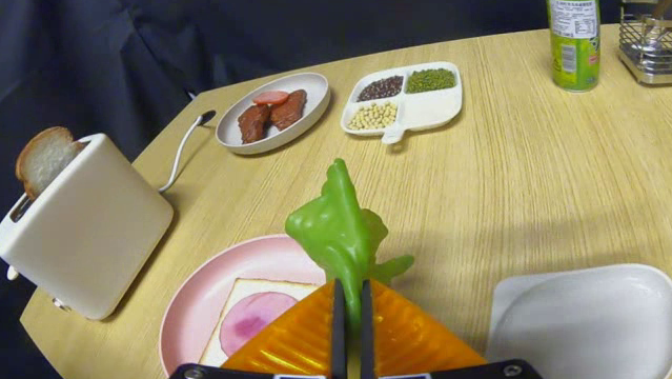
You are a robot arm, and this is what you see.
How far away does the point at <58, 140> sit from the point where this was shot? 29.0 cm.
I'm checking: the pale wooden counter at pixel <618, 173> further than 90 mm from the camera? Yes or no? Yes.
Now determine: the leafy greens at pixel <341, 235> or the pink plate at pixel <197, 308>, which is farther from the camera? The pink plate is the more distant one.
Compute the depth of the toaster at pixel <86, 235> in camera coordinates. It's roughly 30.4 cm from the lens.
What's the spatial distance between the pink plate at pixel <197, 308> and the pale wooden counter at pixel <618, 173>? approx 40.1 cm
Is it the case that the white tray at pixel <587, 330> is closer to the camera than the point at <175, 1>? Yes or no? Yes.
